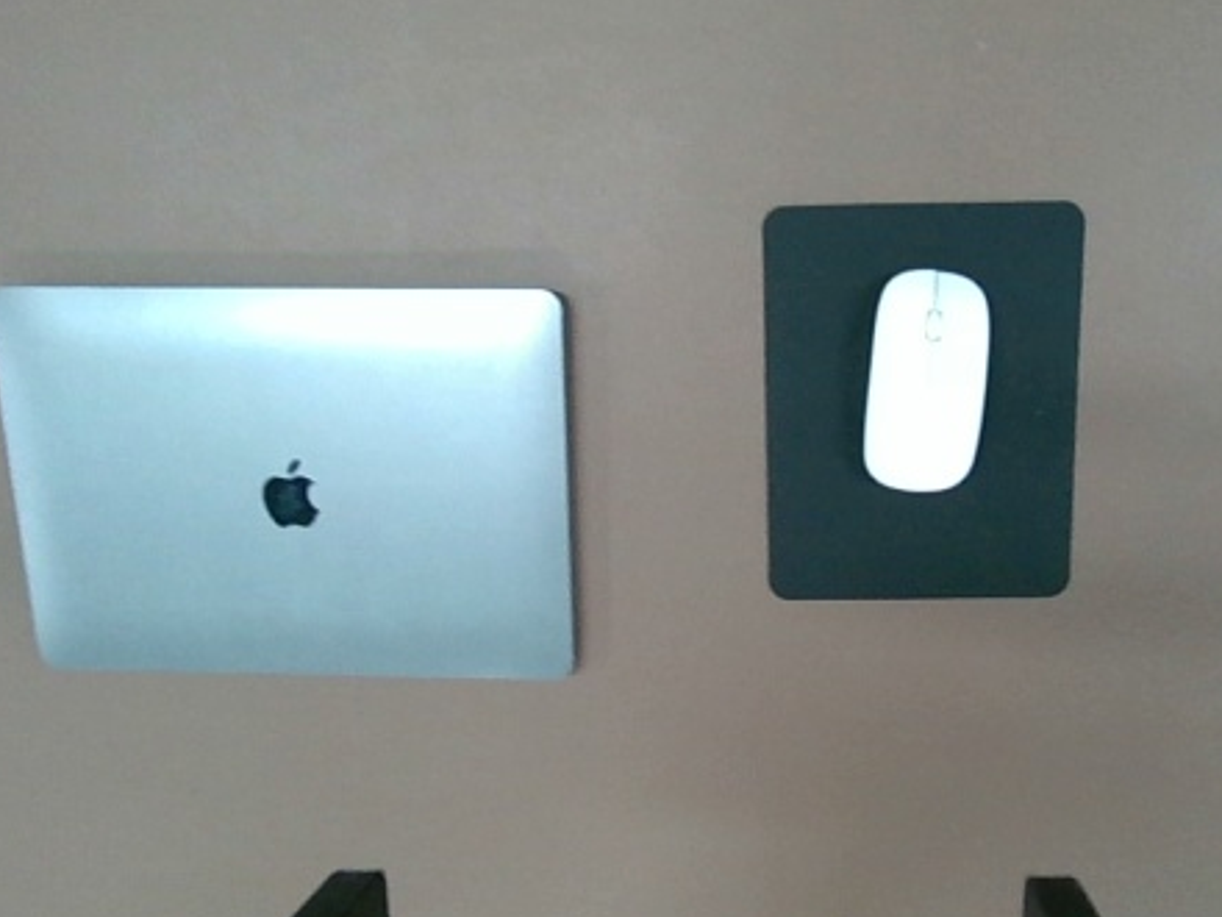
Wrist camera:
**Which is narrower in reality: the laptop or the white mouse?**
white mouse

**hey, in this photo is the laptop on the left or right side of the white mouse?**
left

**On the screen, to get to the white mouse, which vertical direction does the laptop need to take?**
up

